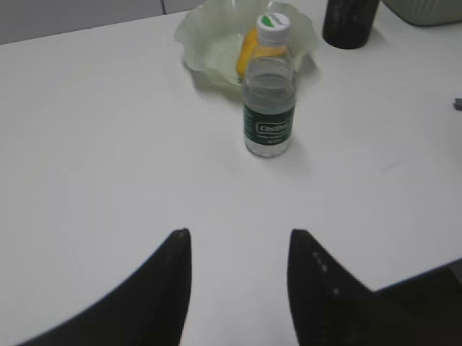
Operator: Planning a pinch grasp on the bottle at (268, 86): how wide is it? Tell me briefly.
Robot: It measures about 0.056m.
